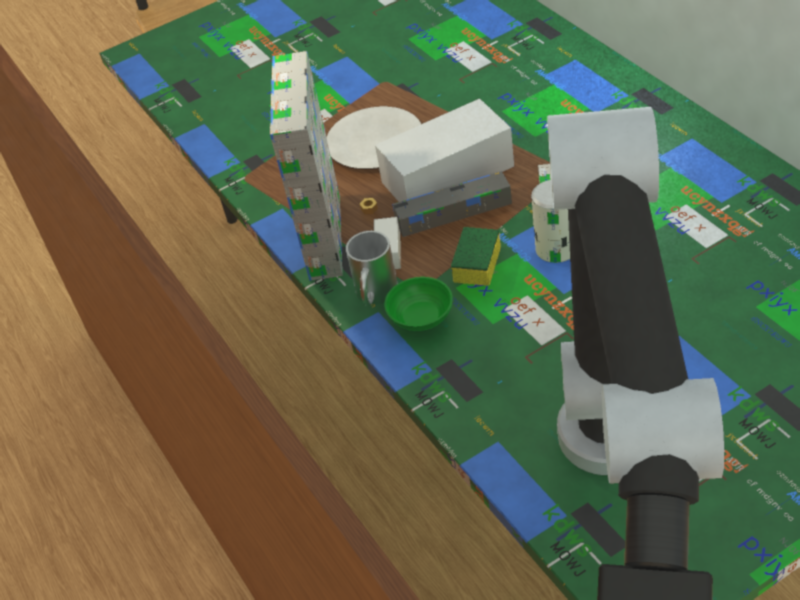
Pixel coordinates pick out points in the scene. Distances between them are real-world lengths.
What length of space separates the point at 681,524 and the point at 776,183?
36.62 inches

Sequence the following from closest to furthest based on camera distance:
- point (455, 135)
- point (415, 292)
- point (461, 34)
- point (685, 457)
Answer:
point (685, 457) < point (415, 292) < point (455, 135) < point (461, 34)

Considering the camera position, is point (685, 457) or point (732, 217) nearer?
point (685, 457)

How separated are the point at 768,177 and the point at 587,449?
2.132ft

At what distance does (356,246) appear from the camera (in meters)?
1.837

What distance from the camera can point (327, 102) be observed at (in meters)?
2.242

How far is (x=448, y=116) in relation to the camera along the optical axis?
2.020 metres

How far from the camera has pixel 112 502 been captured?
253.9cm

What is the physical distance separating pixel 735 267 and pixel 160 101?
116.5cm

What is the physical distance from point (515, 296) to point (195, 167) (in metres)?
0.709

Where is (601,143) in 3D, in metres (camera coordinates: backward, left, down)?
(-1.237, -0.212, -0.164)

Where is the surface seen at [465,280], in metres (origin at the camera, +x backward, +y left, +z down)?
(-1.847, -0.103, -0.031)

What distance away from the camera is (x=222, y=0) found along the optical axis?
8.389 ft

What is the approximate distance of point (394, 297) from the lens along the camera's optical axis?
1.823 metres

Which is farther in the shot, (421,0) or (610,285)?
(421,0)

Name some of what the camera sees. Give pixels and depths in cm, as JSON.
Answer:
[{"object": "mug", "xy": [371, 266], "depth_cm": 179.0}, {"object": "can", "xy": [549, 226], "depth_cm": 180.1}]

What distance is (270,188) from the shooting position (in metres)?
2.085

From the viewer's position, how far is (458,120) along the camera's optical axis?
2.008m
